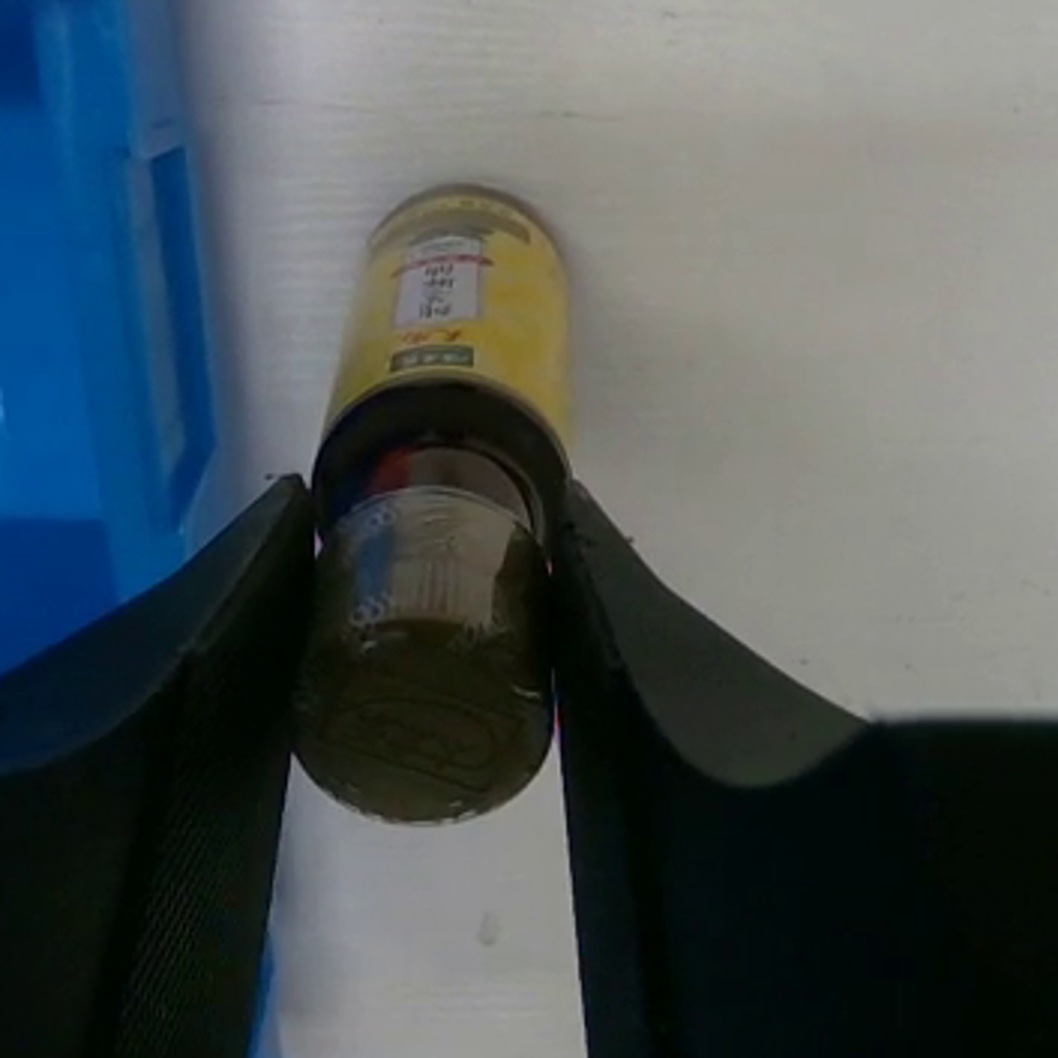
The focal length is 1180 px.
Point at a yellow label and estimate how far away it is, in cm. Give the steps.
Pixel: (466, 289)
Endpoints: (355, 301), (567, 320)
Apparent size = sqrt((567 - 355)^2 + (320 - 301)^2) = 213 px
True size: about 3.6 cm
Distance = focal length * true size / apparent size = 1180 * 3.6 / 213 = 19.9 cm
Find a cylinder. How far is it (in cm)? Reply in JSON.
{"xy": [427, 708], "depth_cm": 12.0}
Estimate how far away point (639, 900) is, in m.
0.071
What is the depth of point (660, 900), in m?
0.063
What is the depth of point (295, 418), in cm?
27.5
